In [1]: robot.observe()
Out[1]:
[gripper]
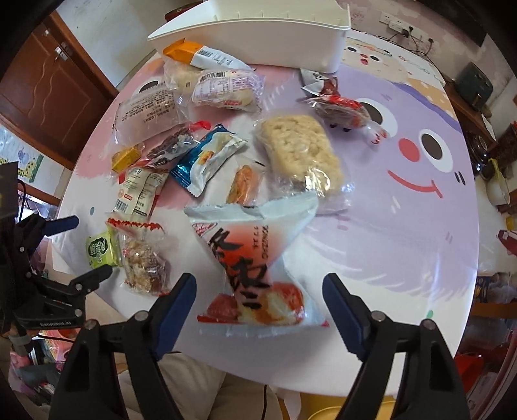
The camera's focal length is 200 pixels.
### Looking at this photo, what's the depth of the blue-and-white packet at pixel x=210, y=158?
0.164 m

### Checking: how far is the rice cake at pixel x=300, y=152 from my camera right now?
0.148 m

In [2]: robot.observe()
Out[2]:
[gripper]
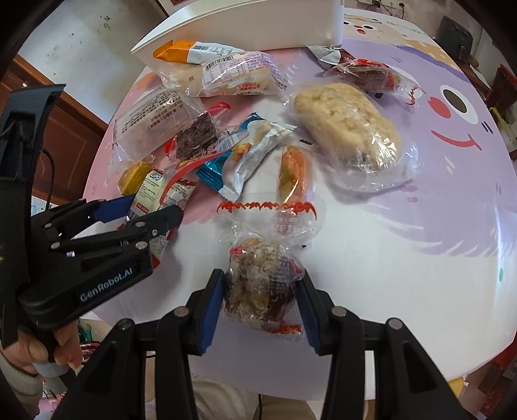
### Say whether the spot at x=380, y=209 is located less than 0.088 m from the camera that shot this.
no

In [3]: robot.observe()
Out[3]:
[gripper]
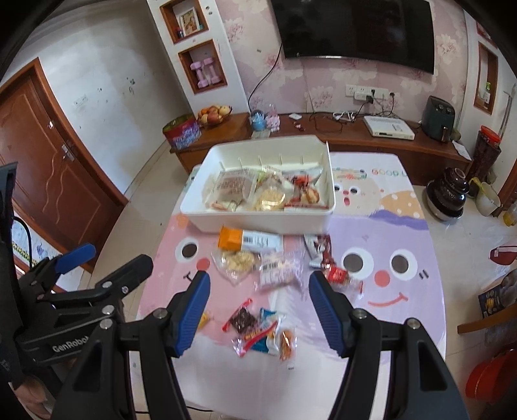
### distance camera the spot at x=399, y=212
0.364 m

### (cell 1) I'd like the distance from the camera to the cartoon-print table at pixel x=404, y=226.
0.153 m

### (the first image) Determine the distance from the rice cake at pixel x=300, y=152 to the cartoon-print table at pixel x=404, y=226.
0.123 m

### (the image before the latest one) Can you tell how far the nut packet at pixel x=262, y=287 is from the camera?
0.098 m

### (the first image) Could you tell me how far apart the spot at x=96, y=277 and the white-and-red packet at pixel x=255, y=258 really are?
0.166 m

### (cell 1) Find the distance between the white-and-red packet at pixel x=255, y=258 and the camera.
0.099 m

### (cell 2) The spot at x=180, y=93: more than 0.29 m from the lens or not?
no

